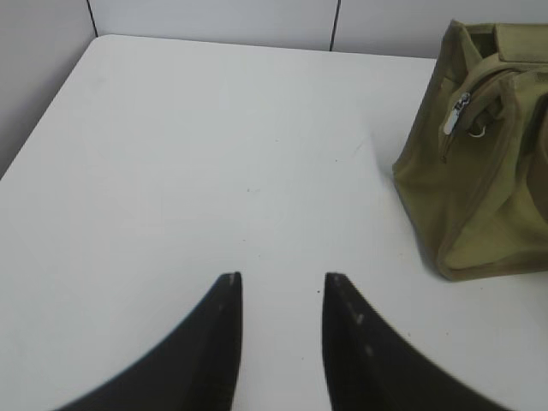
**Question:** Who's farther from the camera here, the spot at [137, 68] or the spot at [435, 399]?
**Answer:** The spot at [137, 68].

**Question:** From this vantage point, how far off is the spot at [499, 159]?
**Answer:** Approx. 0.327 m.

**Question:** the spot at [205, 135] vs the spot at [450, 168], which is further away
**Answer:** The spot at [205, 135].

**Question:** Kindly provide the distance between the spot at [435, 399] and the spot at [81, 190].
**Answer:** Approx. 0.462 m.

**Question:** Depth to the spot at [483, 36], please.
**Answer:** Approx. 0.343 m.

